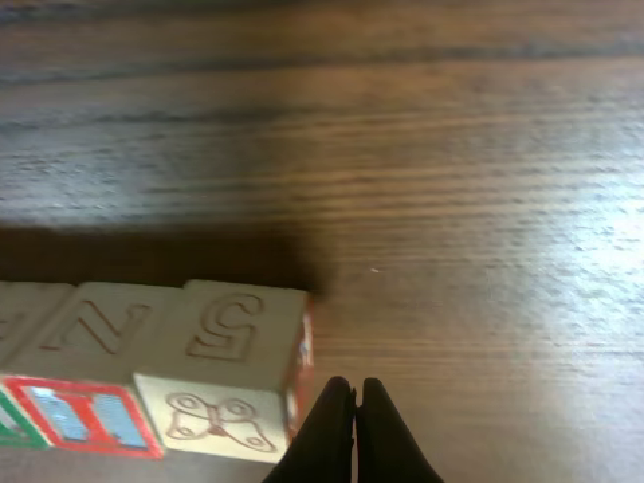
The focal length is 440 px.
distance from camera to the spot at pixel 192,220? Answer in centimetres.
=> Looks like 10.2 centimeters.
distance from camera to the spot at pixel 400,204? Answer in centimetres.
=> Looks like 9.0 centimeters.
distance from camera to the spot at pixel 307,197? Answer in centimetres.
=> Looks like 9.3 centimeters.
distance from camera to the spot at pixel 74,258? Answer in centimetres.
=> Looks like 11.6 centimeters.
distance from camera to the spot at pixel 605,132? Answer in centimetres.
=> Looks like 7.4 centimeters.
